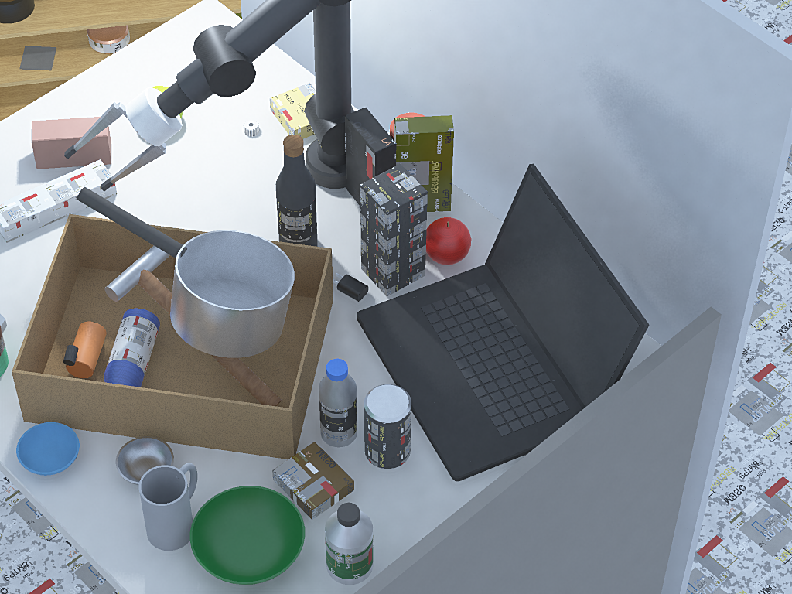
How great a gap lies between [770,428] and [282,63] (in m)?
1.225

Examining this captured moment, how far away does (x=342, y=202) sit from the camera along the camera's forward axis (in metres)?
3.107

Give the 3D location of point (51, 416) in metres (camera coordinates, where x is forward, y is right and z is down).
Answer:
(2.812, -0.495, 0.172)

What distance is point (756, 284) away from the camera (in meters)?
2.815

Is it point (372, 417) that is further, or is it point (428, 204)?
point (428, 204)

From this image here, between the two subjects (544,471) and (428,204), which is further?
(428,204)

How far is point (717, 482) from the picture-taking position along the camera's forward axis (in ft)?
12.173

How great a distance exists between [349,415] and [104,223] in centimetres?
49.1

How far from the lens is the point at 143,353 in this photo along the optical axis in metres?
2.854

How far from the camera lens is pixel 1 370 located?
2880mm

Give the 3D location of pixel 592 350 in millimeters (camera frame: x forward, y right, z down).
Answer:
(2800, 282, 77)

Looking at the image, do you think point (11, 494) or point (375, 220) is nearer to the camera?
point (375, 220)

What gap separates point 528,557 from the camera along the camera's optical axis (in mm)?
2813

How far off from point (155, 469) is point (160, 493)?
0.195ft

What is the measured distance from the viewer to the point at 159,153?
2.935 m

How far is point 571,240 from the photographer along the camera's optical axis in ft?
9.226

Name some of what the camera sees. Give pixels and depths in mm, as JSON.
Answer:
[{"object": "box", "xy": [393, 229], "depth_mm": 2873}, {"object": "bowl", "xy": [142, 457], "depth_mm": 2792}]

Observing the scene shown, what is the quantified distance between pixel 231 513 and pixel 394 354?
0.362 metres
